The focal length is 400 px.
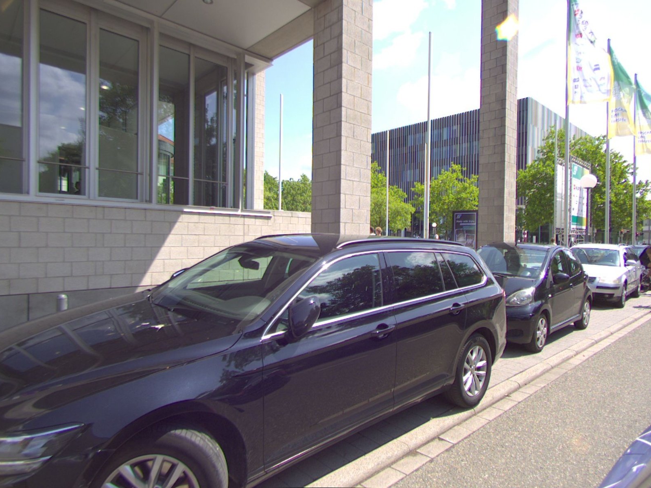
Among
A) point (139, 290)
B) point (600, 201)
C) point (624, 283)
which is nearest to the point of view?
point (139, 290)

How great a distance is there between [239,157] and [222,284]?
582 centimetres

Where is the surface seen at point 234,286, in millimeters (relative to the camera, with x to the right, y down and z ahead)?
(-838, 382, 3725)

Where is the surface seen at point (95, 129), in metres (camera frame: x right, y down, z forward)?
(-3.61, -1.74, 6.31)

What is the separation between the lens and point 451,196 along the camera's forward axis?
47017 millimetres

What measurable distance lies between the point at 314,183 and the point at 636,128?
1719 cm

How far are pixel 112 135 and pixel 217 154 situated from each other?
77.7 inches

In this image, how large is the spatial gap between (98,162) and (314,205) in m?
4.04

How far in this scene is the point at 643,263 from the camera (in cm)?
1257

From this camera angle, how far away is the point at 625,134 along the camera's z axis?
1659 centimetres

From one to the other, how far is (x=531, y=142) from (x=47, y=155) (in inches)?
3320

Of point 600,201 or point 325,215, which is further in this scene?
point 600,201

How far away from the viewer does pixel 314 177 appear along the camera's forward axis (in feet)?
20.1

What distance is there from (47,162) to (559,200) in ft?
67.2

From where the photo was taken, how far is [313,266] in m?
2.57

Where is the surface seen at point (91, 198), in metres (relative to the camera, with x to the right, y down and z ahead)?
(-3.66, -0.68, 6.30)

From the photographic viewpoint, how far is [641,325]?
25.2 feet

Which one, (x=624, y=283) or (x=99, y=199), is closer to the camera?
(x=99, y=199)

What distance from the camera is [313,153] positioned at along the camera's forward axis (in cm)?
606

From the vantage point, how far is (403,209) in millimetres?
38135

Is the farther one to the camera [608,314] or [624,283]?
[624,283]

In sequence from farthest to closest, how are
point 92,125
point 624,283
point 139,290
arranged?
point 624,283, point 92,125, point 139,290

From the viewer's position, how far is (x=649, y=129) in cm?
2038
